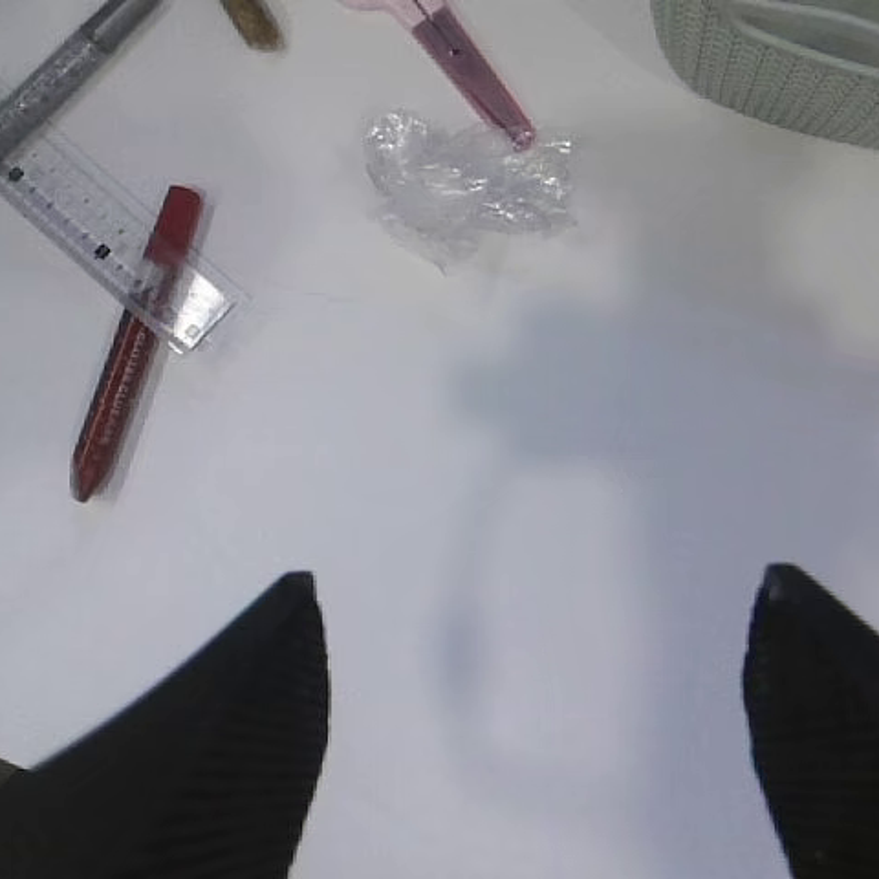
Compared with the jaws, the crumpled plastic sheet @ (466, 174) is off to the left.
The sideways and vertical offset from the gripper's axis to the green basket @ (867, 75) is 11.4 centimeters right and 4.9 centimeters up.
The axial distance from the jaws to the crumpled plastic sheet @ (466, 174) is 28.1 centimeters.
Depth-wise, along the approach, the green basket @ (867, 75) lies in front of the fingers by 21.2 centimeters.
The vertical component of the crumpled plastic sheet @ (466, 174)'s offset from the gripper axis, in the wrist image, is 0.6 centimeters up.
